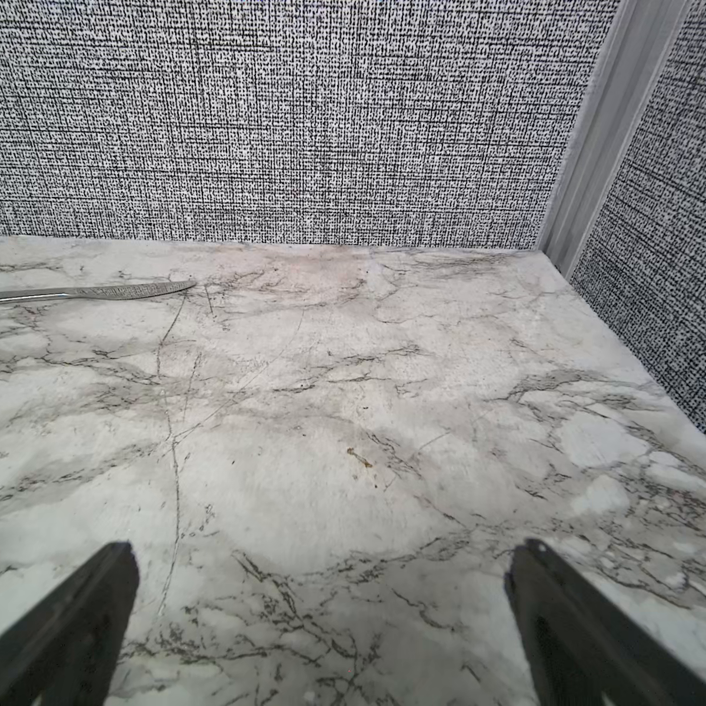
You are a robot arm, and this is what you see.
How much does the wrist need to advance for the fingertips to be even with the metal knife?
A: 146 millimeters
B: 292 millimeters
B: 292 millimeters
How far to the left or right of where the gripper is pointing is the metal knife?
A: left by 251 millimeters
B: right by 251 millimeters
A: left by 251 millimeters
